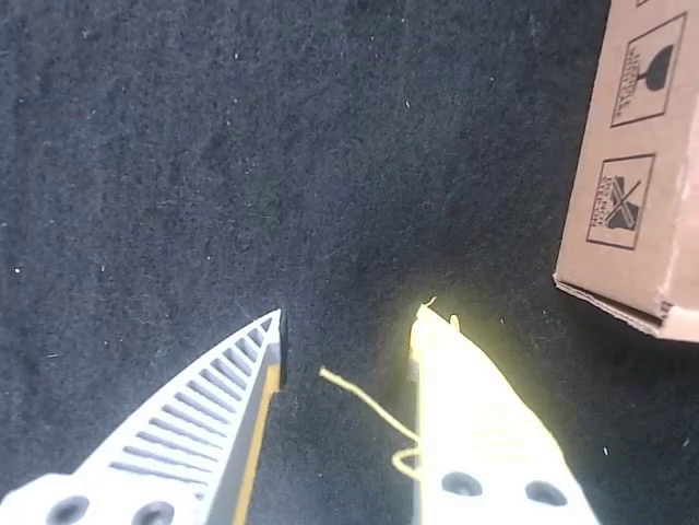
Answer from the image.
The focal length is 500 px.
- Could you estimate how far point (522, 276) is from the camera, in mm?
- around 155 mm
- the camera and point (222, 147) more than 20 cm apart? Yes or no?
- no
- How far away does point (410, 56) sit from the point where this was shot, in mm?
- around 147 mm
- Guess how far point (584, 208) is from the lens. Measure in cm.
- around 14.3 cm
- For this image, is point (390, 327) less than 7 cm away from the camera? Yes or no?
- no
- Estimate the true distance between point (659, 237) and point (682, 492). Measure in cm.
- around 11.1 cm
